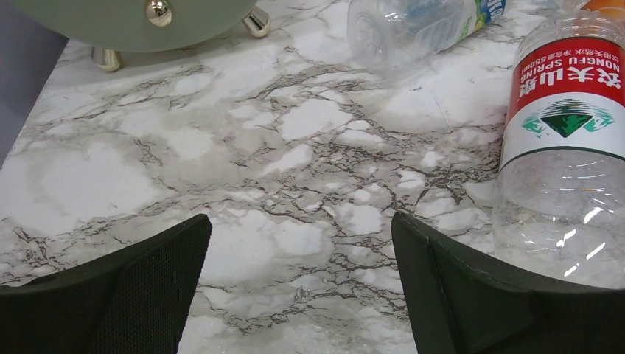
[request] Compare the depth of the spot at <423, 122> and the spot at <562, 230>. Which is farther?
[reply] The spot at <423, 122>
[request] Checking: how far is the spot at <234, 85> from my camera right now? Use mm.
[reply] Roughly 293 millimeters
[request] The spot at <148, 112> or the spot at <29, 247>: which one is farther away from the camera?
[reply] The spot at <148, 112>
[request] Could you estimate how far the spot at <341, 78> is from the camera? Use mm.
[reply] Roughly 285 millimeters
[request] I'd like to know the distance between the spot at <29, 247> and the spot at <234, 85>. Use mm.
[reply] Roughly 199 millimeters
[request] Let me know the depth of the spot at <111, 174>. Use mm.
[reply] Roughly 251 millimeters
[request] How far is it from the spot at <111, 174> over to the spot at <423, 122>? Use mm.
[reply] Roughly 250 millimeters
